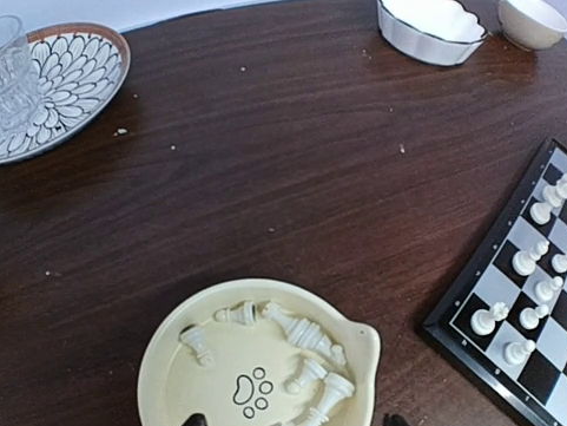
- How far apart, point to point, are the surface at 232,148 and the surface at 281,318? Answer in a sentence.
- The real-world distance between the surface at 232,148 and the surface at 281,318 is approximately 15.8 centimeters.
- Seen from the camera, which is farther off, the surface at 156,346 or the surface at 281,318? Answer in a sentence.
- Of the pair the surface at 156,346 and the surface at 281,318, the one farther out is the surface at 281,318.
- hey which is further back, the surface at 382,351 or the surface at 251,175
Answer in a sentence.
- Between the surface at 251,175 and the surface at 382,351, the one that lies farther from the camera is the surface at 251,175.
- How far does the surface at 137,64 lie from the point of view of this shot? Answer in a sentence.
- The camera sees the surface at 137,64 at a depth of 38.7 centimeters.
- Could you figure out which of the surface at 215,38 and the surface at 232,148 is farther away? Answer in a sentence.
- For the surface at 215,38 versus the surface at 232,148, the deeper object is the surface at 215,38.
